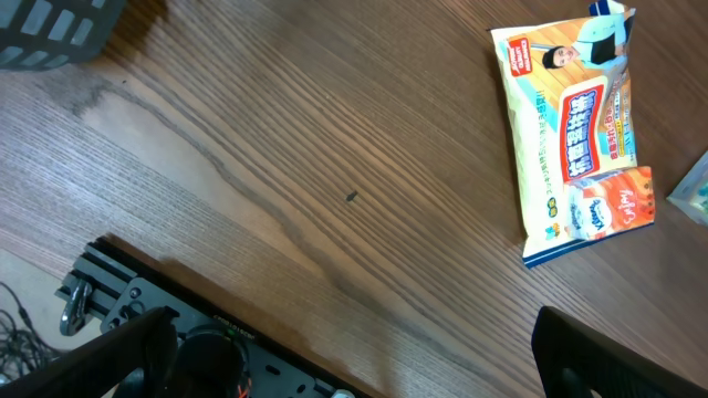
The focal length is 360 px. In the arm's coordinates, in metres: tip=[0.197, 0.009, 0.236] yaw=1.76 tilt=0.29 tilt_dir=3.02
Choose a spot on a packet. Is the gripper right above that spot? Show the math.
Packet: at (575, 132)
Where the gripper would land: (330, 187)
Offset right in the image ≈ 0.219 m
Offset up in the image ≈ 0.055 m
Image right, in the arm's axes = (cos(yaw), sin(yaw)) = (cos(1.76), sin(1.76)) = (-0.188, 0.982)
Image up, in the arm's axes = (-sin(yaw), cos(yaw)) = (-0.982, -0.188)
Move = offset right × image right + offset up × image up = 0.219 × (-0.188, 0.982) + 0.055 × (-0.982, -0.188) = (-0.095, 0.205) m
New position = tip + move = (0.197, 0.009) + (-0.095, 0.205) = (0.102, 0.214) m
Distance to move = √((-0.095)² + 0.205²) = 0.226 m
Lined up (within 0.02 m)? 0.226 ≥ 0.02, so no
